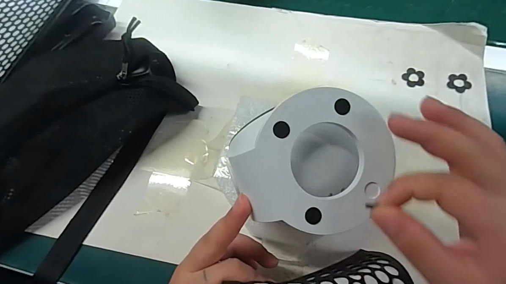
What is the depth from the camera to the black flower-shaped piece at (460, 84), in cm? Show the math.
Opposite edges: (446, 84), (471, 84)
Actual size across the view: about 3.1 cm
Apparent size = 471 - 446 = 25 px
Focal length: about 290 px
Depth = focal length * actual size / apparent size = 290 * 3.1 / 25 = 36.0 cm
